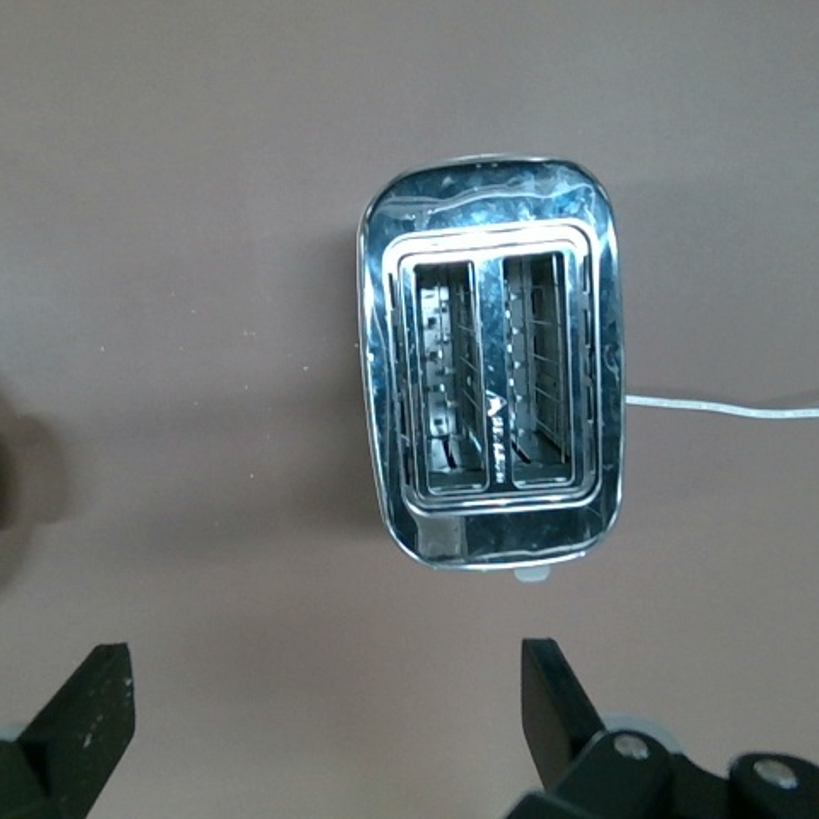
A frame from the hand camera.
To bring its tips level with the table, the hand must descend forty-two centimetres.
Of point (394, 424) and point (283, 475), point (283, 475) is lower.
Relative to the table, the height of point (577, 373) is seventeen centimetres.
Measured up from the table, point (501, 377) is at eighteen centimetres.
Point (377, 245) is eighteen centimetres above the table.
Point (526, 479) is seventeen centimetres above the table.
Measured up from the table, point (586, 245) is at eighteen centimetres.
